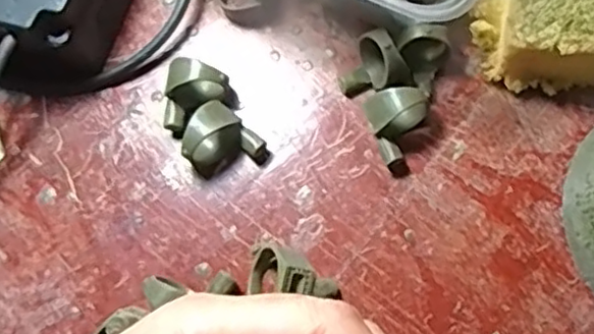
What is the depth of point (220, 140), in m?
0.27
